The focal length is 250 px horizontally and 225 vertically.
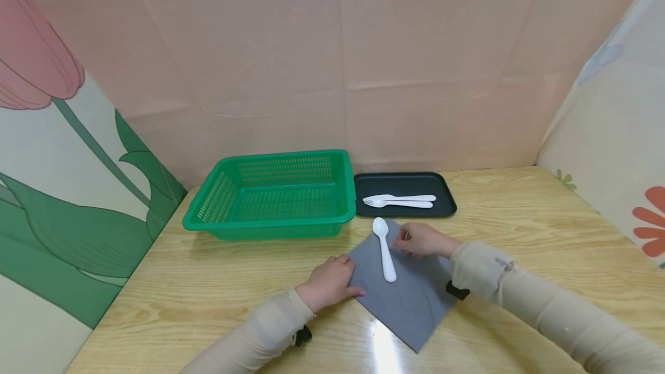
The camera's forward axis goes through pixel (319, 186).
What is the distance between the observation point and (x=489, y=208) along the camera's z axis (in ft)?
1.866

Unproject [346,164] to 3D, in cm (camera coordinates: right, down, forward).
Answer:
(6.3, -5.7, 57.4)

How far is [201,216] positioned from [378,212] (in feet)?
1.305

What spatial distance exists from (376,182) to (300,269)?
32.4cm

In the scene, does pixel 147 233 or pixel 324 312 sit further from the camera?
pixel 147 233

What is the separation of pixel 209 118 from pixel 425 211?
0.561 metres

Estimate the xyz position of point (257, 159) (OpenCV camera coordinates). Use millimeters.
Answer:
(-166, -80, 658)

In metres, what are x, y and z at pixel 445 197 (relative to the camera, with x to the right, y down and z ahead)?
(0.305, 0.030, 0.595)

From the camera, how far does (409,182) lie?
0.649 metres

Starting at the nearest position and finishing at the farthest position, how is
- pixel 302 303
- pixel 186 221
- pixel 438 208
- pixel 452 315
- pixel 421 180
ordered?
pixel 302 303 → pixel 452 315 → pixel 186 221 → pixel 438 208 → pixel 421 180

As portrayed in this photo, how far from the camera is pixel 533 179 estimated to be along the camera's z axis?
637 mm

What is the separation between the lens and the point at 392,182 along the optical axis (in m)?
0.656

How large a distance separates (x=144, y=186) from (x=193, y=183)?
0.177m

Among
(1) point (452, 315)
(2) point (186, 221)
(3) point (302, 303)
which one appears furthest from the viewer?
(2) point (186, 221)

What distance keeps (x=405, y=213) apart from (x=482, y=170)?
0.294 meters

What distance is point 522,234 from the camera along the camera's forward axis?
50.6cm

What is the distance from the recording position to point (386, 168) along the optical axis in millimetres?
679

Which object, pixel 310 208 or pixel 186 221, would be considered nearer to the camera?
pixel 186 221

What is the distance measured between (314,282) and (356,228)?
0.699ft

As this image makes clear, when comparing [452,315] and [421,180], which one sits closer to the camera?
[452,315]

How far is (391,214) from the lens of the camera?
1.887ft

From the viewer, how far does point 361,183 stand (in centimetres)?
67.1

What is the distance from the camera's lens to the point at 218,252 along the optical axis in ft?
1.811
